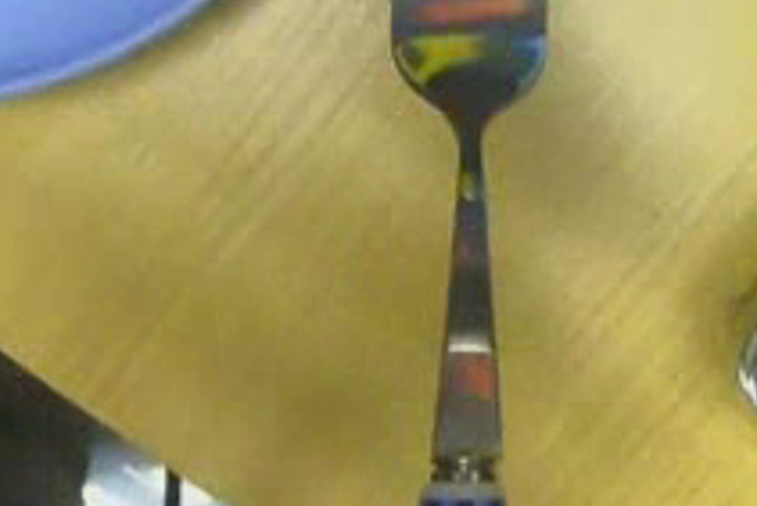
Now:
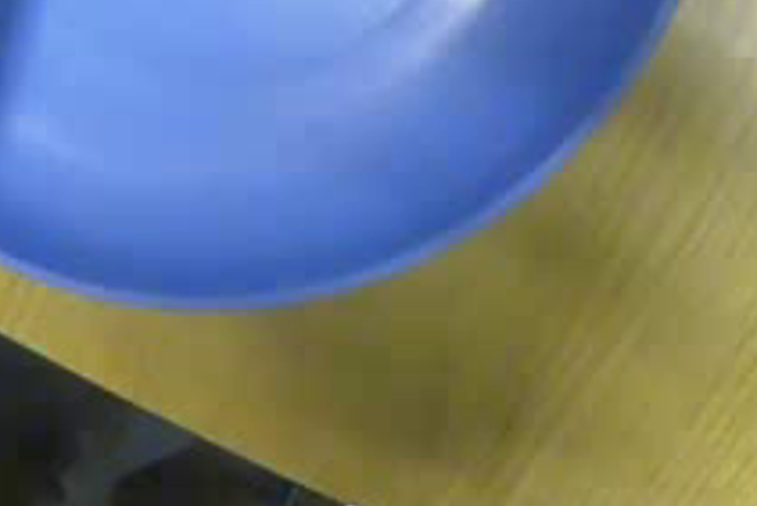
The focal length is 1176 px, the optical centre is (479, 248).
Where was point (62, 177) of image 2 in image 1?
out of view
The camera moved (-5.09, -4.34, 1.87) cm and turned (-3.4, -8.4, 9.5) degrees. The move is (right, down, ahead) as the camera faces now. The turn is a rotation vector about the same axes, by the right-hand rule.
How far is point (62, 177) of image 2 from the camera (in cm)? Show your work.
In image 1: out of view, so can't triangulate
Depth ≈ 24.4 cm
